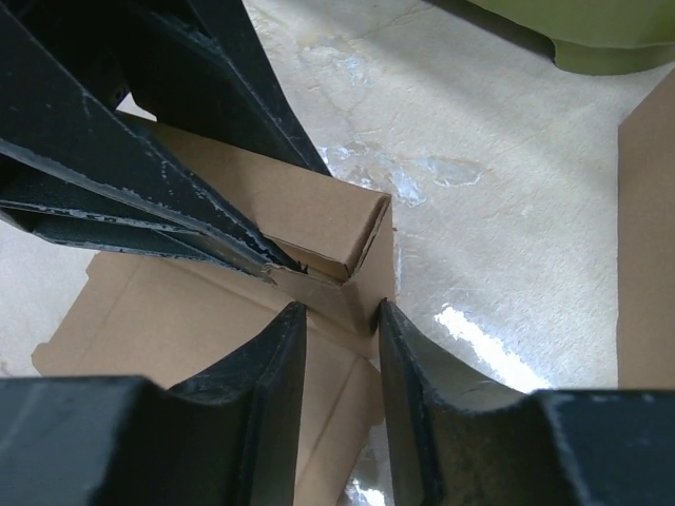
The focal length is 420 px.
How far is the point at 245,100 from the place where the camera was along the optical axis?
0.337 ft

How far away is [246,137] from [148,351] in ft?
0.430

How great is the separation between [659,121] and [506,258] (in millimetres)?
72

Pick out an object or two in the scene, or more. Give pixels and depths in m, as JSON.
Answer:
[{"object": "box", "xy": [348, 285], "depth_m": 0.110}]

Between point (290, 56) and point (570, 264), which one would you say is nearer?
point (570, 264)

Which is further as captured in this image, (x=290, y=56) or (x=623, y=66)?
(x=290, y=56)

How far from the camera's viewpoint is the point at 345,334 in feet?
0.534

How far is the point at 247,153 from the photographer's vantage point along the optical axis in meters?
0.119

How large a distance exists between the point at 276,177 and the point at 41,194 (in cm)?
5.8

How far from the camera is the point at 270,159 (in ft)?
0.384

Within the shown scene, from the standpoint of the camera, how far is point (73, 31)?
0.327 ft

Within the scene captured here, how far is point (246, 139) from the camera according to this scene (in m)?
0.117

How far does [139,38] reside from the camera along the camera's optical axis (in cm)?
10.0

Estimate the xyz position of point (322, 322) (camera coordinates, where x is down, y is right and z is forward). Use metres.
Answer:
(0.024, -0.009, 0.159)

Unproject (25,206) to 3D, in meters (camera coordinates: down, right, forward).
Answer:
(-0.013, -0.078, 0.100)

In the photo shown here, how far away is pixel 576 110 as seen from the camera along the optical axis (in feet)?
0.605

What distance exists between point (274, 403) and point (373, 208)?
5.6 centimetres

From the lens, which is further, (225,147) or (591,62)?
(591,62)
